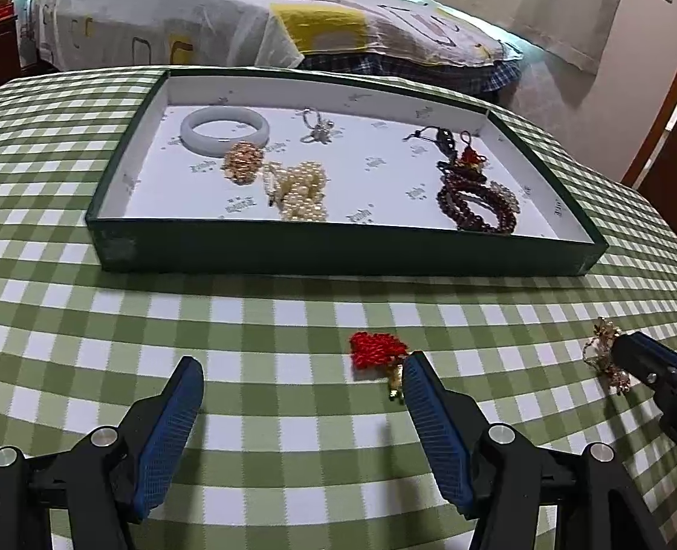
depth at pixel (204, 150): 23.5 centimetres
pixel (606, 263) camera range: 27.9 centimetres
pixel (365, 228) vs pixel (419, 359) farther: pixel (365, 228)
camera-nearest of pixel (310, 4) and pixel (58, 212): pixel (58, 212)
measured depth of pixel (63, 367): 12.0 centimetres
pixel (63, 367)–pixel (419, 359) distance: 14.0 centimetres
